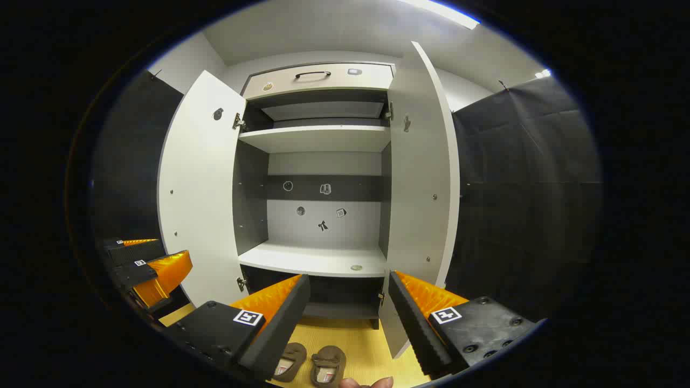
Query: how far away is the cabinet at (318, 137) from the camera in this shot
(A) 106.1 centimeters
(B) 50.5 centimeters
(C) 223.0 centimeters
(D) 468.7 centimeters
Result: B
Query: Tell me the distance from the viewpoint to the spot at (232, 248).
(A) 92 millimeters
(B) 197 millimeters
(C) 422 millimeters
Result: C
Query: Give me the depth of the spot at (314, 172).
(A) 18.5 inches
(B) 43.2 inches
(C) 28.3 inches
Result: C
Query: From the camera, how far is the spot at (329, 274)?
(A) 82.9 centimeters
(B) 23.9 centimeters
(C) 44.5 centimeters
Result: C
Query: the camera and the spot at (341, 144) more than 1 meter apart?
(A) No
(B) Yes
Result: A
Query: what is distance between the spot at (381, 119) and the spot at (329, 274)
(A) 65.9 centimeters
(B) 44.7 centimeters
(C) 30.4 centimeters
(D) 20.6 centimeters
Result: A
